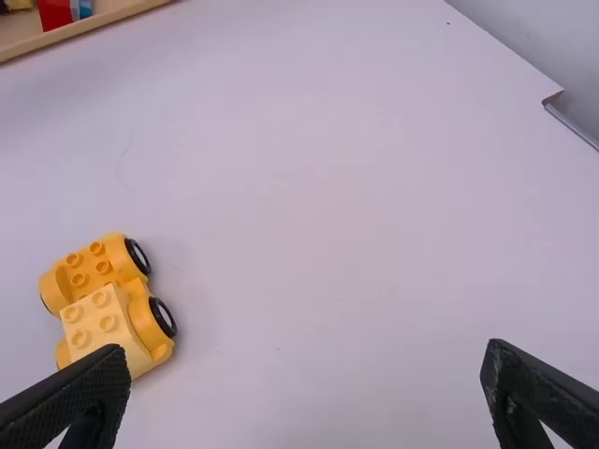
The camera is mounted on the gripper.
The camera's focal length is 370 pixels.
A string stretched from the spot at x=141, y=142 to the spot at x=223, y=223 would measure 11 cm.
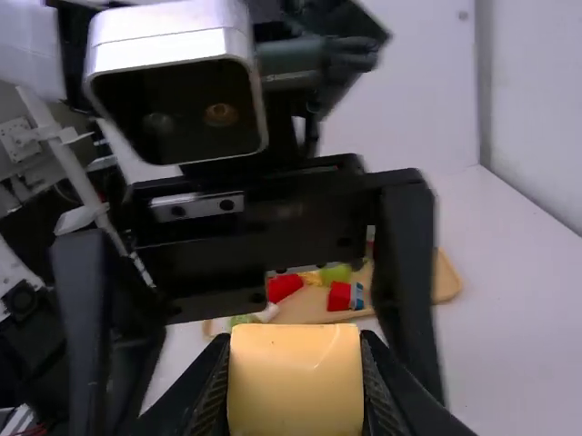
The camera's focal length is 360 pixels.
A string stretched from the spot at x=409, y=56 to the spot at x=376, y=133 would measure 16 cm.
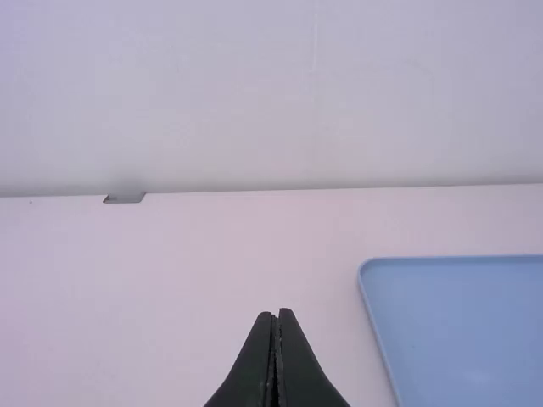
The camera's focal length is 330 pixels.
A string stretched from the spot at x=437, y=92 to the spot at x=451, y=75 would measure 3 cm.
